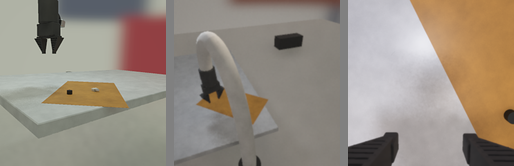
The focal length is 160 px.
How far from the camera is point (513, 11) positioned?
214 mm

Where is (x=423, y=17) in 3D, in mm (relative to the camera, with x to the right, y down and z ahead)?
(-9, -86, 212)

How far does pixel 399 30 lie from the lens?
0.703 feet

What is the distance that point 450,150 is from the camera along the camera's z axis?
0.794 feet

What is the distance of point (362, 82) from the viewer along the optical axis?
22.4cm

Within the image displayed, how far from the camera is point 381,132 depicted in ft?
0.77

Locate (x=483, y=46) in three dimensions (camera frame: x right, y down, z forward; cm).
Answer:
(7.1, -4.9, 22.0)

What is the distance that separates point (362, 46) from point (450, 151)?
0.20 metres

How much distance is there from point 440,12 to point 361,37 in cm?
10.9

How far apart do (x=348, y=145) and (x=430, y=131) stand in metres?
0.12

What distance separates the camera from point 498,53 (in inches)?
8.72

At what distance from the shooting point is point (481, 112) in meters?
0.23

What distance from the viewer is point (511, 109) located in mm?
234

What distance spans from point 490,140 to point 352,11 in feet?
0.86

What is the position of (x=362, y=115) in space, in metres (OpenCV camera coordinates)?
(-0.098, 0.047, 0.231)

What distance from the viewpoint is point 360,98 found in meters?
0.23
